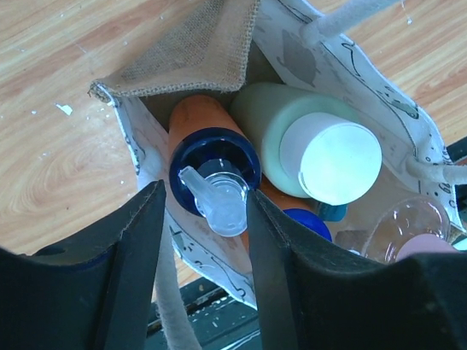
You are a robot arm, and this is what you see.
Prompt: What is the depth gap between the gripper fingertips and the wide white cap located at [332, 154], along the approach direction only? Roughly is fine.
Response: 0.03 m

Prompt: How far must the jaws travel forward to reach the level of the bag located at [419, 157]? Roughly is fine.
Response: 0.05 m

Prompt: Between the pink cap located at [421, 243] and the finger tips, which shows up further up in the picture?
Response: the finger tips

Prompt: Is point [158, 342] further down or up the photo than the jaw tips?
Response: down

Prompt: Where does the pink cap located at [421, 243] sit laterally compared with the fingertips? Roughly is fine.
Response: 0.11 m right

